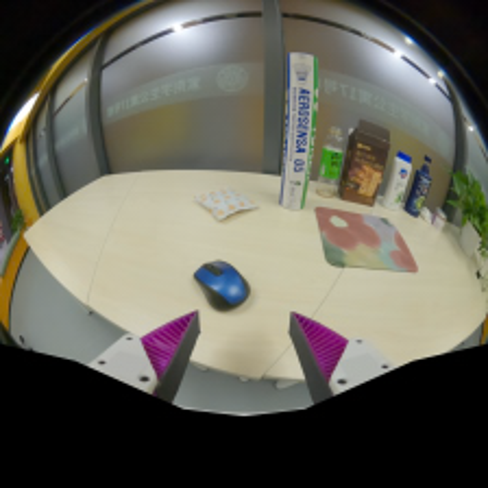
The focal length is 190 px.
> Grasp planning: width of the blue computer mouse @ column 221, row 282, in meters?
0.054 meters
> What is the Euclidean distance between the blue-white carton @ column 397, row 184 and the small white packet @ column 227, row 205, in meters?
0.525 meters
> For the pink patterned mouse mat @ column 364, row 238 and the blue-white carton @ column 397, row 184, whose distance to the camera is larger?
The blue-white carton
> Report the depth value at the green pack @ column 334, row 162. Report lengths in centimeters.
44.0 centimeters
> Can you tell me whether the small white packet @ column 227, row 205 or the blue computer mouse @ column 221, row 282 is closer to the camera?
The blue computer mouse
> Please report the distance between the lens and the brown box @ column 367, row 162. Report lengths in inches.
16.1 inches
